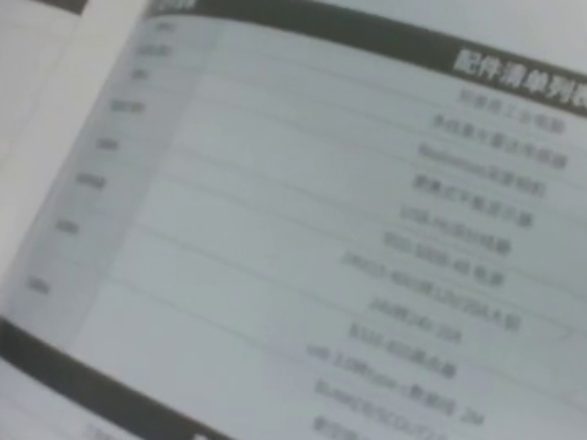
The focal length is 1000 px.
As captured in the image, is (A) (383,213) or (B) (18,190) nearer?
(A) (383,213)

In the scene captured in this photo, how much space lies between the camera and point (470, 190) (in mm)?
201

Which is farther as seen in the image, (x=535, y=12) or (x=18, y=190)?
(x=18, y=190)

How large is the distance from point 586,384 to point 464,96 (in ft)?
0.214

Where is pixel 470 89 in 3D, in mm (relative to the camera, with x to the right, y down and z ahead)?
(37, -27, 208)

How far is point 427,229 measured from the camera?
0.202 m

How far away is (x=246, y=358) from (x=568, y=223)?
0.071m

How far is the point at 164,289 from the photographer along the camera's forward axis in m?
0.224

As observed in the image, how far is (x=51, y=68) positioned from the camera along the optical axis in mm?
285

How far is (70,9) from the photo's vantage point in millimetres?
289

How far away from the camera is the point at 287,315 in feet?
0.680

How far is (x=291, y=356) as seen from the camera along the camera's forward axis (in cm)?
20.4

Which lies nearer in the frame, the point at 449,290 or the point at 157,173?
the point at 449,290

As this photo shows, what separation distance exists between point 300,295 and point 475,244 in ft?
0.125

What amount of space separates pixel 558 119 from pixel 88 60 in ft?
0.458

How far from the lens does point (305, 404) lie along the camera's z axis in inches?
7.82

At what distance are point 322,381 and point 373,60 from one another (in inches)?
2.82

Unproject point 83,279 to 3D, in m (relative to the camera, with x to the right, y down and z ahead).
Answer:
(-0.049, 0.014, 0.238)

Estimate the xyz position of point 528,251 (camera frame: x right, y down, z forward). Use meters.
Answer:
(0.046, 0.006, 0.193)

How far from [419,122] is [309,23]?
0.130 feet

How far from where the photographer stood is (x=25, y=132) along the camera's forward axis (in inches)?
11.06
